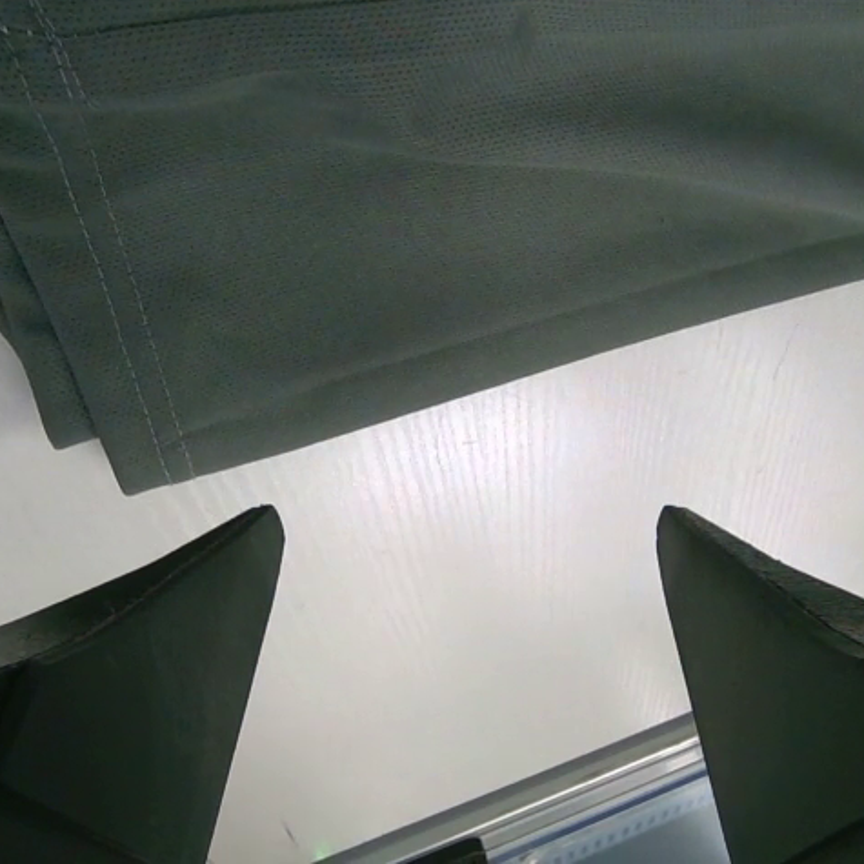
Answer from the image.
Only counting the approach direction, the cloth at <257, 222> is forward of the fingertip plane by 6.7 centimetres.
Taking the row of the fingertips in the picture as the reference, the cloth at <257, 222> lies above it.
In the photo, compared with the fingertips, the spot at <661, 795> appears lower.
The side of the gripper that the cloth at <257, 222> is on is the left.
